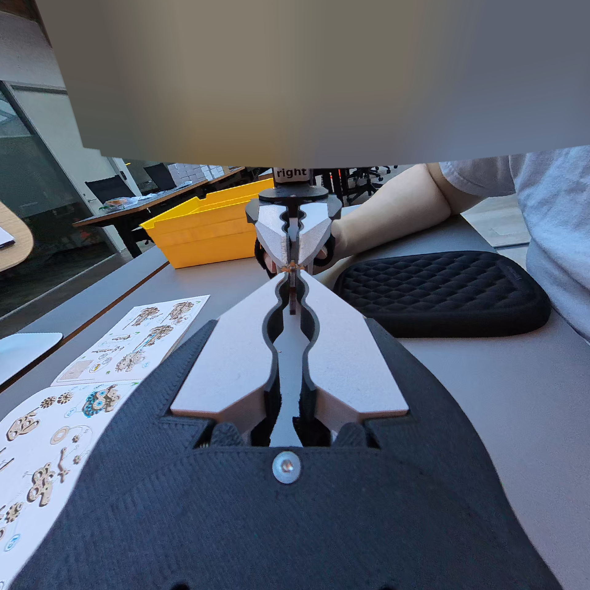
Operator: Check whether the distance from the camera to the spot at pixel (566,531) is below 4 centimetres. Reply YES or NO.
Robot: NO
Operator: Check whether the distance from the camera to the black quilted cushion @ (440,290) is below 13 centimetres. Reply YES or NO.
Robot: NO
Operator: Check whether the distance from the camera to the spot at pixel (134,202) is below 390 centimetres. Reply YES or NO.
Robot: YES
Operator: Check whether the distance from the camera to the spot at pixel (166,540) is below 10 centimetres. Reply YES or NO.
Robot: YES
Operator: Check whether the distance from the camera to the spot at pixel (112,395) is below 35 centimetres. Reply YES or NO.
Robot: YES
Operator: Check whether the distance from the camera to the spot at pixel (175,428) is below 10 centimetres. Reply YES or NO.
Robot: YES
